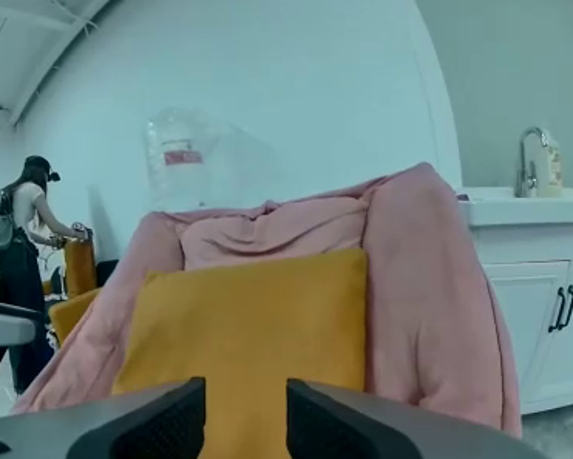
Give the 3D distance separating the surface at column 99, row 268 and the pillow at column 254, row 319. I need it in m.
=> 1.896 meters
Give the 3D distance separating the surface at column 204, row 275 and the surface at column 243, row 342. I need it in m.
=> 0.125 meters
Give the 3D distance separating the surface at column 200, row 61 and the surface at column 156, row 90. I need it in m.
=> 0.334 meters
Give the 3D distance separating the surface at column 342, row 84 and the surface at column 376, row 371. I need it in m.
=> 1.074 meters
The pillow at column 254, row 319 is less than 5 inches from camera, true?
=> nope
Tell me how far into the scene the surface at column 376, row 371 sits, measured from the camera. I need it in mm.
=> 235 millimeters
